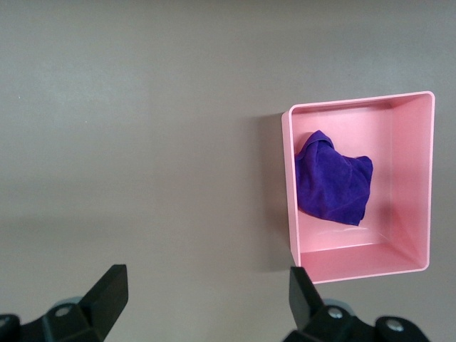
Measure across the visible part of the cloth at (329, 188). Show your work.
True size ≈ 13.9 cm
Edge pixels: (323, 218), (337, 151)
Size in pixels = √((337 − 323)² + (218 − 151)²) = 68 px
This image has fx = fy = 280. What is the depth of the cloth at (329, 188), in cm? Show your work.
Distance = focal length × true size / size in pixels = 280 × 13.9 / 68 = 57.2 cm
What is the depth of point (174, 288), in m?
0.606
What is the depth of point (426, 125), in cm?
47.0
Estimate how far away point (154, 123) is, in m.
0.541
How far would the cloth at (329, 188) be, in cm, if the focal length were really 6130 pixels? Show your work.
Distance = focal length × true size / size in pixels = 6130 × 13.9 / 68 = 1253.0 cm
